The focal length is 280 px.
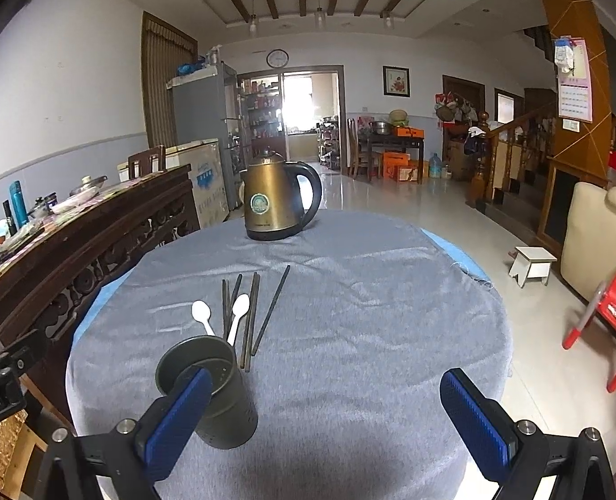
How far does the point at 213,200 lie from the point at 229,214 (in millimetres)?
552

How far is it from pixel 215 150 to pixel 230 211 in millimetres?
779

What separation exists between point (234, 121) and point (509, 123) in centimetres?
324.7

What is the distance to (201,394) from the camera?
0.307ft

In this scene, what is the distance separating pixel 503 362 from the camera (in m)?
0.281

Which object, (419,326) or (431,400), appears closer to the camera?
(431,400)

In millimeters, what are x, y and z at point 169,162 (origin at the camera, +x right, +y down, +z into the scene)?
(-938, -620, 1644)

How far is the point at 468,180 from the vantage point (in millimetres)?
3988

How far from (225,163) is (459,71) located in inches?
170.22

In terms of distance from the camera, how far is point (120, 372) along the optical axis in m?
0.317

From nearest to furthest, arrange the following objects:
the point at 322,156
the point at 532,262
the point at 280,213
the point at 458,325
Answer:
the point at 458,325 → the point at 280,213 → the point at 532,262 → the point at 322,156

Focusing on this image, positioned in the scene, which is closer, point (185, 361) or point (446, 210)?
point (185, 361)

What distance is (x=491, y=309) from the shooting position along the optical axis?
0.380 meters

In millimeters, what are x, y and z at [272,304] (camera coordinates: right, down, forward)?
(-58, 90, 447)

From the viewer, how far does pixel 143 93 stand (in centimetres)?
198.9

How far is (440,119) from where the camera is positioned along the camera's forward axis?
13.428 feet

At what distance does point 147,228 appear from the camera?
767mm

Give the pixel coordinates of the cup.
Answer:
(217, 398)
